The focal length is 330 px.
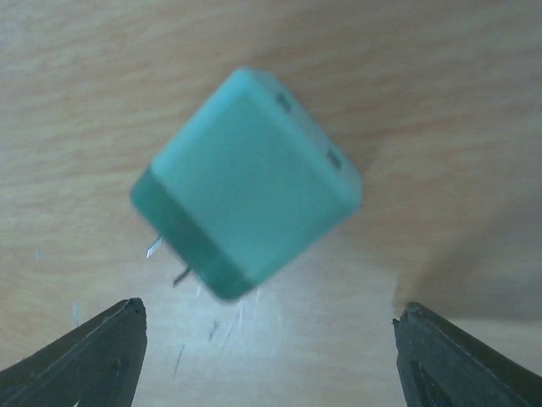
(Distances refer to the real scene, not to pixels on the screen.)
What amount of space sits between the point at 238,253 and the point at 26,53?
0.337 ft

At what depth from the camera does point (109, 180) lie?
11.8cm

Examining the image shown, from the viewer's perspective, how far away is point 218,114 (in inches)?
2.82

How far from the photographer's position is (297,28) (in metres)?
0.09

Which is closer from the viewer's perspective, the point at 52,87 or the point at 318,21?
the point at 318,21

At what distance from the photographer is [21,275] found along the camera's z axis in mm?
149

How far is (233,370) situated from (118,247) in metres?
0.07

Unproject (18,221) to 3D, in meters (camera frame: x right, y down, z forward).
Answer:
(-0.105, 0.009, 0.139)

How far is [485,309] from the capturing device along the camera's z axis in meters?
0.09

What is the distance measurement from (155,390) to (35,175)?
0.10 meters

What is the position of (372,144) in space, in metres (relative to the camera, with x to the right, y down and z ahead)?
(0.028, -0.015, 0.088)

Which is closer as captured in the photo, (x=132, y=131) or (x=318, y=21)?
(x=318, y=21)

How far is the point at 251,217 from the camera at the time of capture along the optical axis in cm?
7.4

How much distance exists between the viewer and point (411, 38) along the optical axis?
7.9 cm

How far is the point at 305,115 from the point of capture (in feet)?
0.28

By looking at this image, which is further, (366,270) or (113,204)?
(113,204)

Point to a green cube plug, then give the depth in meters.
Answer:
(246, 181), 0.072 meters
